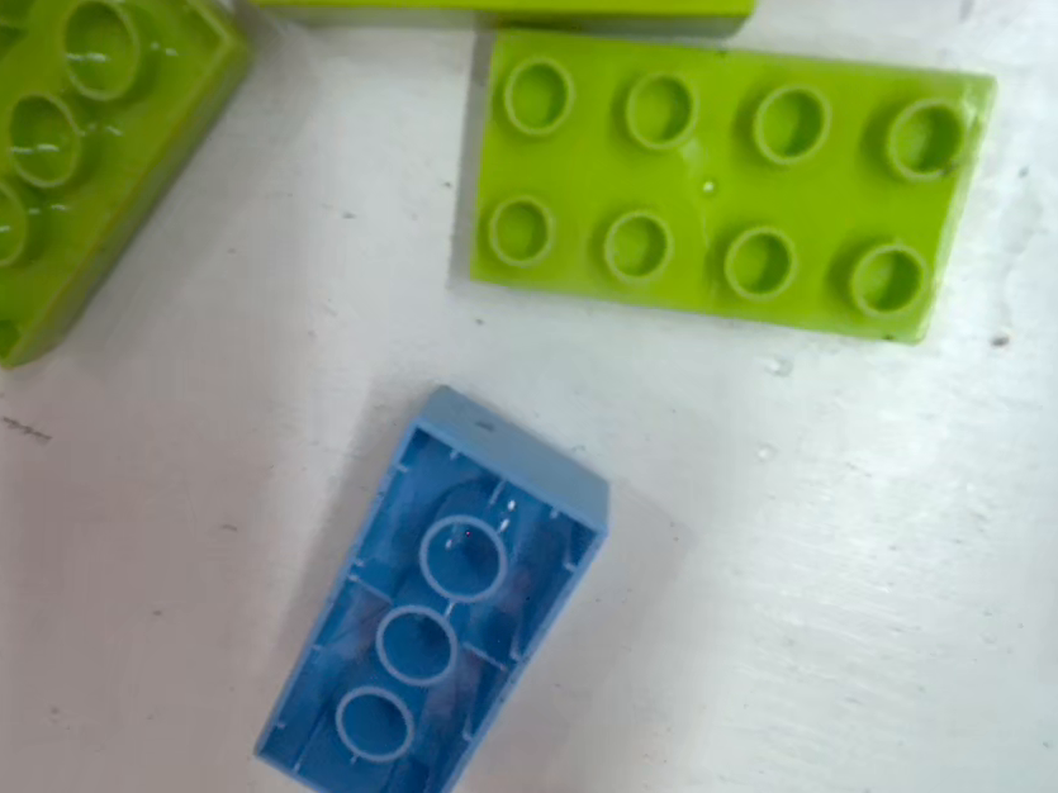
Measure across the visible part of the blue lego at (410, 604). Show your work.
Real span ≈ 3.0 cm
Edges: (347, 567), (520, 670)
Span in the image = √((520 - 347)² + (670 - 567)²) = 201 px
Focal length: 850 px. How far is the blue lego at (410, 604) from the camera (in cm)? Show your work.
Depth = focal length · real span / span in the image = 850 · 3.0 / 201 = 12.7 cm
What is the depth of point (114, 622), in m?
0.171
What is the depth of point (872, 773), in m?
0.147
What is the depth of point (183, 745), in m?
0.177
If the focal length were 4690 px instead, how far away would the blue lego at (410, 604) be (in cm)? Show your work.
Depth = focal length · real span / span in the image = 4690 · 3.0 / 201 = 70.0 cm
